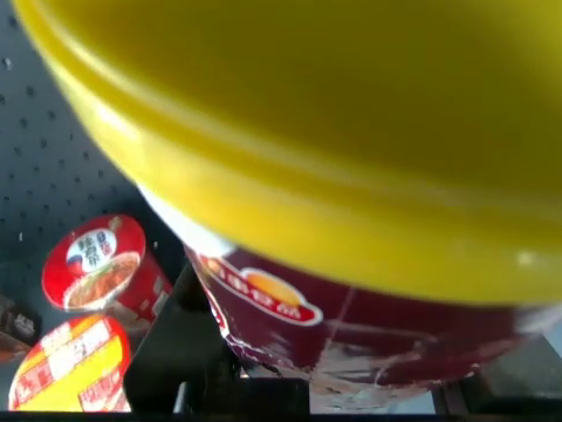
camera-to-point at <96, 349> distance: 11.6 inches
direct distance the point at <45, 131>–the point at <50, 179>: 2.3 inches
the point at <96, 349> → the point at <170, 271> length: 5.7 inches
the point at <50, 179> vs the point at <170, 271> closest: The point at <50, 179>
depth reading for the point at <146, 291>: 14.4 inches
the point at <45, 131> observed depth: 13.2 inches
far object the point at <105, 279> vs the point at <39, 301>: The point at <39, 301>
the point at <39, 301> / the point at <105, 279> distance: 6.7 inches
